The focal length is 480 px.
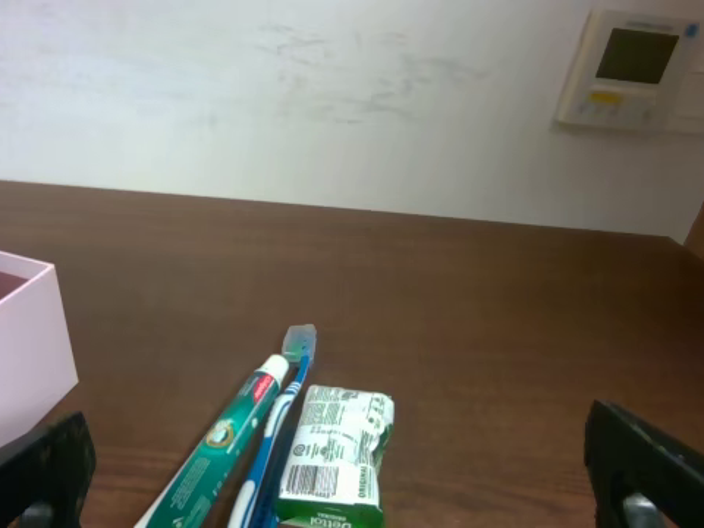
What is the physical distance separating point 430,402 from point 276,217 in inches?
12.64

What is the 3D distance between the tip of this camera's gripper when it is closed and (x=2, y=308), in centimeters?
21.2

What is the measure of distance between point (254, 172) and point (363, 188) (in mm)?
141

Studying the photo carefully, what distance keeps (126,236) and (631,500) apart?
0.502 m

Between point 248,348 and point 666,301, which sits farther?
point 666,301

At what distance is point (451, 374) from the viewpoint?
376 mm

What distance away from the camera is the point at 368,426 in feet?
0.903

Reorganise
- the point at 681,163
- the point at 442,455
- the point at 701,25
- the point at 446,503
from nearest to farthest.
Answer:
the point at 446,503, the point at 442,455, the point at 701,25, the point at 681,163

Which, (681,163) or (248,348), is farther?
(681,163)

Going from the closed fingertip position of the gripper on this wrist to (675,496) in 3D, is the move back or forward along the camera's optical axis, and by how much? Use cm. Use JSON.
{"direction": "back", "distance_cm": 2.7}

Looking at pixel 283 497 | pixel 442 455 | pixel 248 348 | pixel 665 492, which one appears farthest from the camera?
pixel 248 348

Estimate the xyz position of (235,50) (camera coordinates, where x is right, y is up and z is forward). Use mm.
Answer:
(-132, 240, 525)

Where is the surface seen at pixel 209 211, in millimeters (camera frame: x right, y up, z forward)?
(-175, 63, 569)

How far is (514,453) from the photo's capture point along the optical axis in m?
0.318

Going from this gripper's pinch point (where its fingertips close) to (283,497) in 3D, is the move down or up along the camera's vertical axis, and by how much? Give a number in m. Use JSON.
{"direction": "down", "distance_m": 0.082}

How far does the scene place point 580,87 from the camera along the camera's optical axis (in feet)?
1.888

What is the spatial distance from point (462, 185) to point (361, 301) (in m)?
0.267

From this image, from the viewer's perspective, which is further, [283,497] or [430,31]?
[430,31]

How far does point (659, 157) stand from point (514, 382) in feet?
1.448

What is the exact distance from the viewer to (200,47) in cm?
51.9

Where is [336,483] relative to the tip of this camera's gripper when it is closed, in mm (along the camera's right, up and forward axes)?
(-1, -75, 143)

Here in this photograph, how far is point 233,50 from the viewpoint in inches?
20.66

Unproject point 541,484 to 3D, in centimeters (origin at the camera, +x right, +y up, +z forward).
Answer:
(11.7, -13.6, 30.1)

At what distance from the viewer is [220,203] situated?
596 millimetres

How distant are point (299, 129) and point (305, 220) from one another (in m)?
0.111

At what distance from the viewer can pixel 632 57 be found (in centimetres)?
56.5

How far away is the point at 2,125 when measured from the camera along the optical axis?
53.6 centimetres
